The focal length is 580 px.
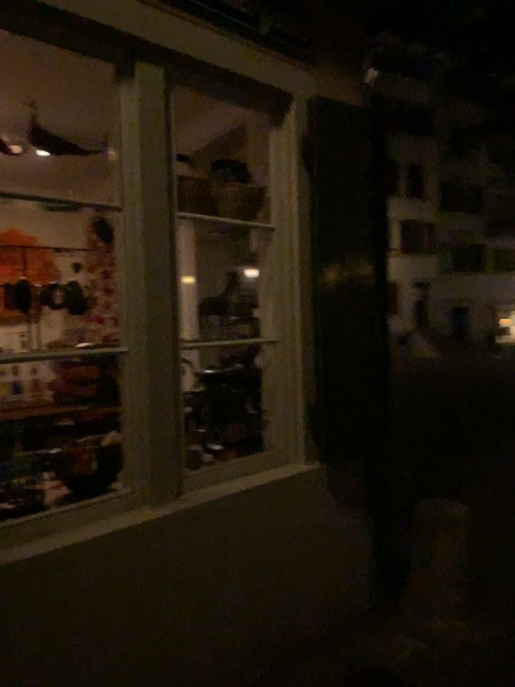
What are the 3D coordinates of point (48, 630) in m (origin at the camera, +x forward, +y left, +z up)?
(1.61, 0.58, -0.82)

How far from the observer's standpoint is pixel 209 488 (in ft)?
6.91

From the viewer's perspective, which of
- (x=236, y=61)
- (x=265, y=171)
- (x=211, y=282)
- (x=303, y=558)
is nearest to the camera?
(x=236, y=61)

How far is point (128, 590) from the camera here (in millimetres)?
1798

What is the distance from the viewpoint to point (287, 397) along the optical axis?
243cm

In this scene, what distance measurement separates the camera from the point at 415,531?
272 cm

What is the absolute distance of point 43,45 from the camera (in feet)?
7.82

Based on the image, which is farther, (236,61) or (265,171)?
(265,171)

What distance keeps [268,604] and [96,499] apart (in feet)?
2.76

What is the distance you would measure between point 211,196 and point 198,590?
1461 millimetres

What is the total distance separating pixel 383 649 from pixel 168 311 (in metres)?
1.67

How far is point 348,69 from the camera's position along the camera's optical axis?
8.71 feet

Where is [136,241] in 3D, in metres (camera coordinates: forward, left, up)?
(1.94, 0.40, 0.32)

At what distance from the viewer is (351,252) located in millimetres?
2486

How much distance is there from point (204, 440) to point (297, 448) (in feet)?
1.31

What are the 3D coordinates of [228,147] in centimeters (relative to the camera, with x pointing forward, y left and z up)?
(339, 17, 111)

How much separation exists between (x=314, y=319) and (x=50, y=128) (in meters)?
1.89

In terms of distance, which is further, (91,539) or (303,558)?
(303,558)

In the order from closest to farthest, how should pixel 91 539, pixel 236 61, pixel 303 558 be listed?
pixel 91 539 → pixel 236 61 → pixel 303 558

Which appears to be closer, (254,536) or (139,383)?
(139,383)

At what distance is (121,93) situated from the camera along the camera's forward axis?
1.96 meters

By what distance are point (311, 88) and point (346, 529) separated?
1.92 metres

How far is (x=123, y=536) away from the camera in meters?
1.79
